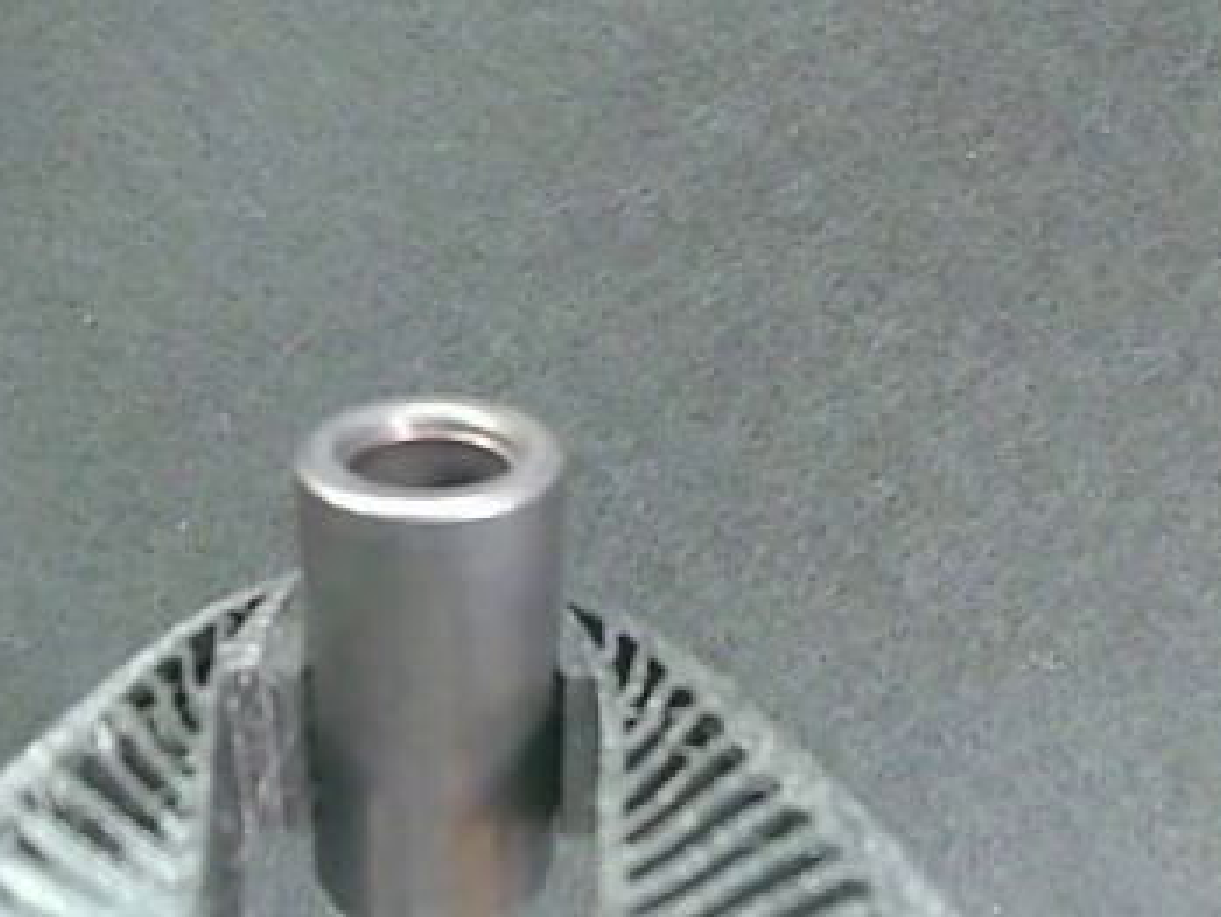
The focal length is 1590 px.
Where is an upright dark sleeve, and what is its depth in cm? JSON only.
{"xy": [428, 705], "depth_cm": 11.7}
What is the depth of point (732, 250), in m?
0.23
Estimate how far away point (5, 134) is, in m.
0.23
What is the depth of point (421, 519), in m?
0.11
